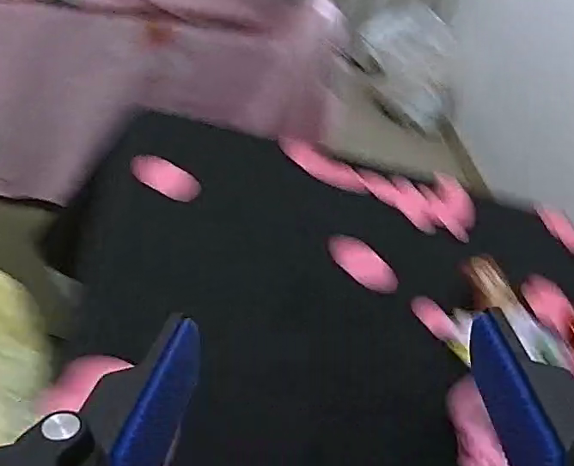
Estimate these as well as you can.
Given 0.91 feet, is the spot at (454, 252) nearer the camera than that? No
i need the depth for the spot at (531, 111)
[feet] 4.5 feet
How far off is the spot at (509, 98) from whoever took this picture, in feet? 5.0 feet
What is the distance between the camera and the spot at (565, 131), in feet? 3.9 feet
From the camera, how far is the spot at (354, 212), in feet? 1.5 feet
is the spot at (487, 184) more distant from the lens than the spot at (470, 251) Yes
